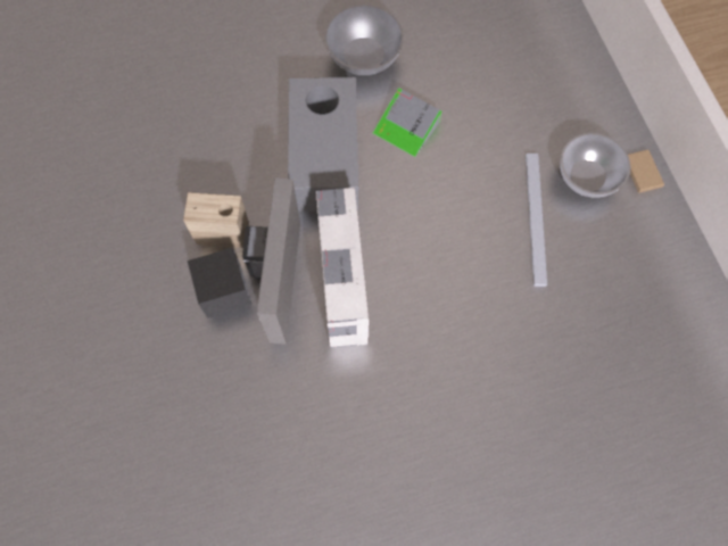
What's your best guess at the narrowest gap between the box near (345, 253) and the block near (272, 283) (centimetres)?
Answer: 2.7 centimetres
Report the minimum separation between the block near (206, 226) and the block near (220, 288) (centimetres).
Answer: 2.3 centimetres
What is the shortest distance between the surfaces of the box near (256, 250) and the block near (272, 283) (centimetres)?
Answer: 0.6 centimetres
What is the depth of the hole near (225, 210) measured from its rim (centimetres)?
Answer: 2.6 centimetres
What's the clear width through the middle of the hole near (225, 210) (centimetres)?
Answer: 1.9 centimetres
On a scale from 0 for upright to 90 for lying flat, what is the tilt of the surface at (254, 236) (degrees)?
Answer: 90 degrees
